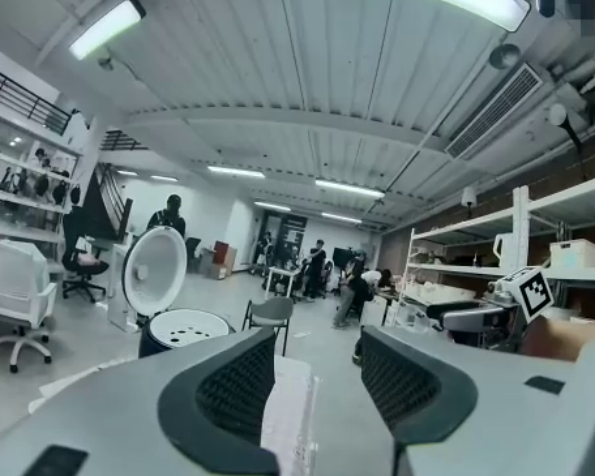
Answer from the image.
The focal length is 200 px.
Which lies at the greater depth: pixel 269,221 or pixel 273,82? pixel 269,221
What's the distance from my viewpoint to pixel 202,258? approx. 4.9 m
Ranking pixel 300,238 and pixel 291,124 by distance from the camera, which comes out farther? pixel 300,238
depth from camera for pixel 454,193 approx. 3.0 m
